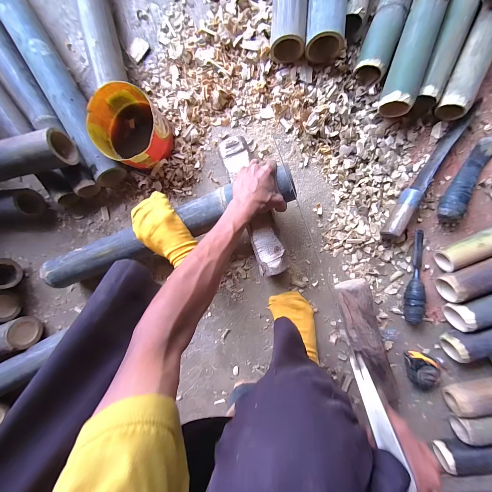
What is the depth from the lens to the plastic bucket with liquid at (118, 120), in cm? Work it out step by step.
Opposite edges: (130, 82), (130, 166)
Physical size parallel to the image plane ≈ 19.1 cm
Size in the image = 166 − 82 = 84 px
Focal length ≈ 220 px
Distance = focal length × physical size ÷ size in the image = 220 × 19.1 ÷ 84 = 50.0 cm
